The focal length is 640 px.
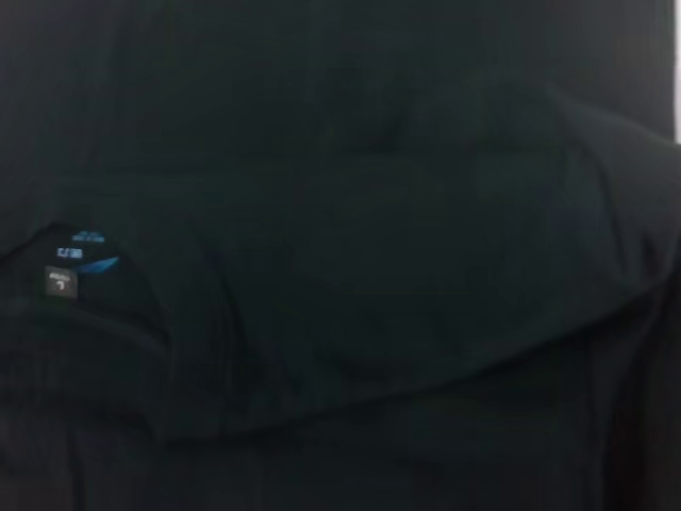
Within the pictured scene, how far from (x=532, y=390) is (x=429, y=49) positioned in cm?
15.7

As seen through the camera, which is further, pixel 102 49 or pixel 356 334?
pixel 102 49

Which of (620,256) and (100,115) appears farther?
(100,115)

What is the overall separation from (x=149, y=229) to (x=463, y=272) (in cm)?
15.0

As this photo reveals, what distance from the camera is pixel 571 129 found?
0.247m

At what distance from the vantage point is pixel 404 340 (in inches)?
9.34

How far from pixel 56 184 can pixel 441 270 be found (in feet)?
0.698

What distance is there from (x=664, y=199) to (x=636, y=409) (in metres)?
0.073

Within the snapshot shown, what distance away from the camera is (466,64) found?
10.91 inches

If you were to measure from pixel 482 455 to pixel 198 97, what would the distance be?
0.221 m

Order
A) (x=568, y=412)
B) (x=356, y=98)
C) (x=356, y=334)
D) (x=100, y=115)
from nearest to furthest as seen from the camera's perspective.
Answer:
(x=568, y=412) < (x=356, y=334) < (x=356, y=98) < (x=100, y=115)

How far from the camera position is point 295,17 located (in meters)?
0.326

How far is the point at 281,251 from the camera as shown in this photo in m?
0.272

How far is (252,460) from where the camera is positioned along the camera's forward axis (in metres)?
0.239

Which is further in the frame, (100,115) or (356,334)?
(100,115)

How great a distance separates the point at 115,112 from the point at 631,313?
27.0cm

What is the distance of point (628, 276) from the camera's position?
0.219 m

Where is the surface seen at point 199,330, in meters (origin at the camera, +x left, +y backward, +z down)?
(0.061, -0.270, 0.031)

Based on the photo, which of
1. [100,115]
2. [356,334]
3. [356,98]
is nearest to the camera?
[356,334]

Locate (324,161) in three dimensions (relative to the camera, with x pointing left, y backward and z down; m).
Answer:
(0.010, -0.283, -0.042)

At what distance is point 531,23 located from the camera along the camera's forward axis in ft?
0.899

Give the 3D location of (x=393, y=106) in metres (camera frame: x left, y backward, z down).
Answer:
(-0.020, -0.282, -0.066)

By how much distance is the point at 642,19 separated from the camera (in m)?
0.256
